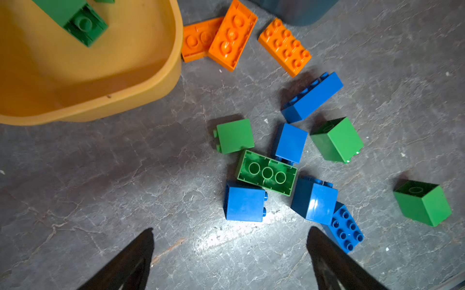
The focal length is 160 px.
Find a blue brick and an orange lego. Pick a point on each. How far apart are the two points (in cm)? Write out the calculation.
Blue brick: at (327, 85), depth ≈ 18.4 cm
Orange lego: at (276, 39), depth ≈ 19.9 cm
Offset across the image ≈ 7.7 cm
Depth offset = 19.9 - 18.4 = 1.5 cm
Straight-line distance = sqrt(offset across the image^2 + depth offset^2) = sqrt(7.7^2 + 1.5^2) = 7.8 cm
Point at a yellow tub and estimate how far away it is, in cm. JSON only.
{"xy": [63, 81], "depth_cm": 17.2}
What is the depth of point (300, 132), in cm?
19.5
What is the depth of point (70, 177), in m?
0.175
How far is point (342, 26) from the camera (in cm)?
22.3
